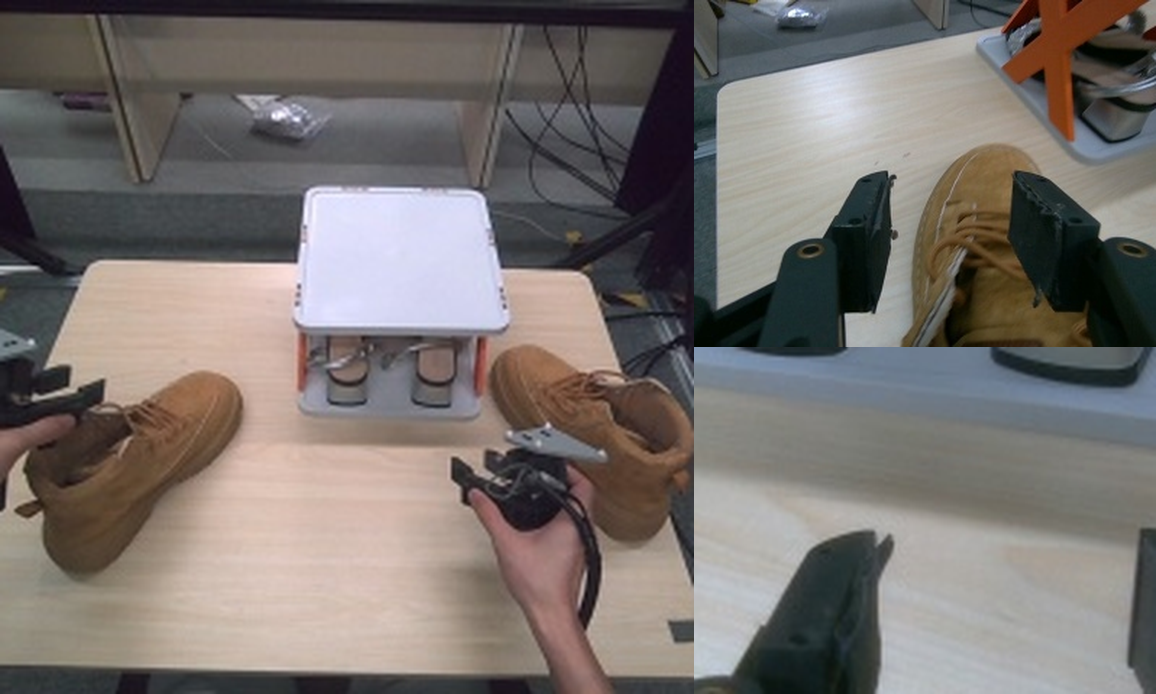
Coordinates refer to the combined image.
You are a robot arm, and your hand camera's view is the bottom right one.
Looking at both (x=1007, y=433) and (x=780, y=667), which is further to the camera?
(x=1007, y=433)

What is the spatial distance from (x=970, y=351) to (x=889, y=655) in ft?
0.37

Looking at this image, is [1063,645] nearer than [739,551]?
Yes

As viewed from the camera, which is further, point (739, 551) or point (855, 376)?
point (855, 376)

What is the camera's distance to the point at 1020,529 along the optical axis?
0.660ft

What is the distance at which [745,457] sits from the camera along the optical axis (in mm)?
246

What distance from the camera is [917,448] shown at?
230 mm

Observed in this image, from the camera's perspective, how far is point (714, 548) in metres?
0.22

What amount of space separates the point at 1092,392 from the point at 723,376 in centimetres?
14.2

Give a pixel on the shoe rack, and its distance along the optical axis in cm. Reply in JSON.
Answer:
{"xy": [957, 364], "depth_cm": 23.5}

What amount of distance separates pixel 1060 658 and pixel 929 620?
0.04 metres

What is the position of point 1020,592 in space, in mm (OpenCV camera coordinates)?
(27, 20, 188)

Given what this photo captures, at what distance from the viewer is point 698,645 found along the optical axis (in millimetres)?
200

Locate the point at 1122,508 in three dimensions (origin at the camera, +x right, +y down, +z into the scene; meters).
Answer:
(0.058, -0.004, 0.198)

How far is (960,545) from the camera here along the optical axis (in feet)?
0.66

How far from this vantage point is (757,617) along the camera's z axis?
202 mm

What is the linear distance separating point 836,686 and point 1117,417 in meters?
0.16

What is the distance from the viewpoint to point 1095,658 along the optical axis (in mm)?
172
